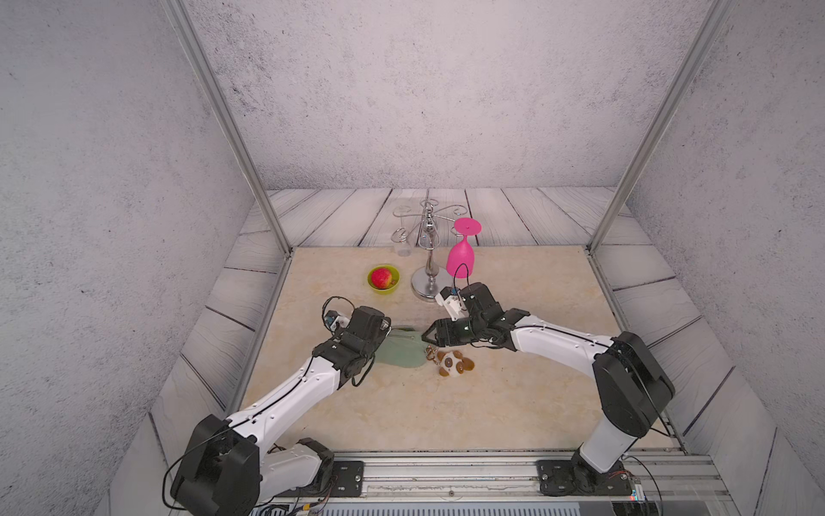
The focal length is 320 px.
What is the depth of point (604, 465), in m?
0.608
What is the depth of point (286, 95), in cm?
86.0
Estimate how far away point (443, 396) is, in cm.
87.7
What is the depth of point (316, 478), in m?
0.638
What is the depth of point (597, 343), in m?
0.511
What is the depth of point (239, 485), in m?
0.398
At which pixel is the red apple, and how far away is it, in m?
(380, 277), 1.068 m
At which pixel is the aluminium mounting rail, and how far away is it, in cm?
(466, 483), 74.8 cm
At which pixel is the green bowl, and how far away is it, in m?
(395, 275), 1.099 m
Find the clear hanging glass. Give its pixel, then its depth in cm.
(403, 245), 106.3 cm
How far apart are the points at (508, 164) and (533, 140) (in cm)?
9.6
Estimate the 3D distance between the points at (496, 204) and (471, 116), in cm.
32.4
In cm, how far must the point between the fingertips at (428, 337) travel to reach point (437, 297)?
11.3
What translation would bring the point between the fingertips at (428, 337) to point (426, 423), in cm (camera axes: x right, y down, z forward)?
-0.7, 21.4, -2.5
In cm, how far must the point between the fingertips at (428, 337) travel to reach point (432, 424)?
21.7
